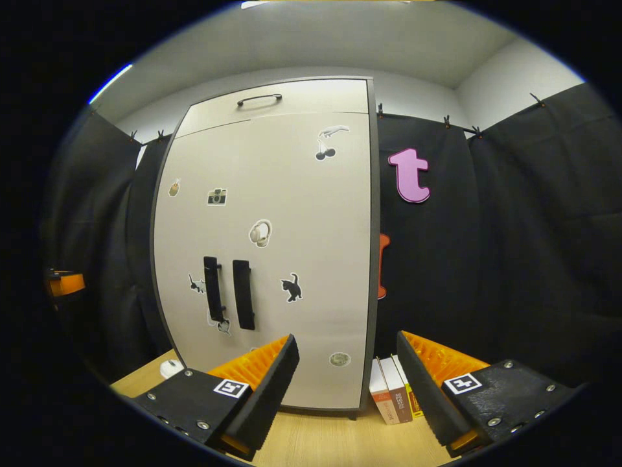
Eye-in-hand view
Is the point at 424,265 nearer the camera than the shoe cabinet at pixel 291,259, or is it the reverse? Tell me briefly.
The shoe cabinet at pixel 291,259 is in front.
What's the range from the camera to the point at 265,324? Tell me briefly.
It's roughly 435 mm from the lens.
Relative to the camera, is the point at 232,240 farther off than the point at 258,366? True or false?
true
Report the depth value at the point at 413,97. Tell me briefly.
About 1122 mm.
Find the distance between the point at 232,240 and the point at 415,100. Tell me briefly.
About 1632 mm.
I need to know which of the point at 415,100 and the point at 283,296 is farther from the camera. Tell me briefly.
Farther: the point at 415,100
